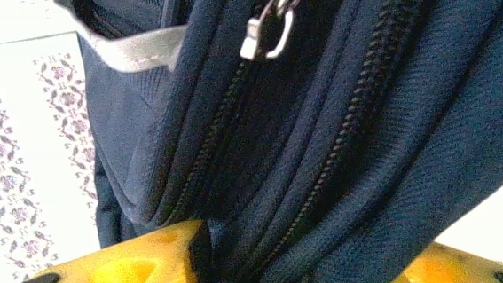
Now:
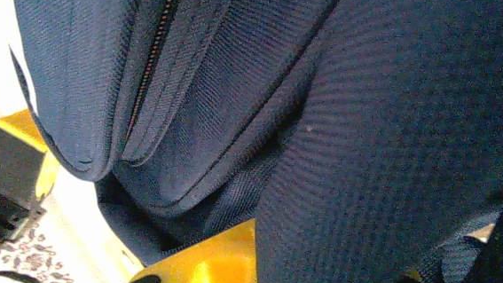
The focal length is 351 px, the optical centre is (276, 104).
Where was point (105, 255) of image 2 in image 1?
hidden
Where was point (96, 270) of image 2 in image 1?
hidden
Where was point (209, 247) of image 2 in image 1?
on the gripper
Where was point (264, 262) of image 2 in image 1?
on the gripper
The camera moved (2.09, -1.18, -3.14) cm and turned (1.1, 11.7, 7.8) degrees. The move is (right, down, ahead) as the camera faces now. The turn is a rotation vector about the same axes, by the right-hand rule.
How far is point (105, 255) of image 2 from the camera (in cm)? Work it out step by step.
Match in image 1: hidden, so can't triangulate
Depth ≈ 56.1 cm
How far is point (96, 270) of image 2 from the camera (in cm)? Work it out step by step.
Match in image 1: hidden, so can't triangulate
Depth ≈ 64.9 cm
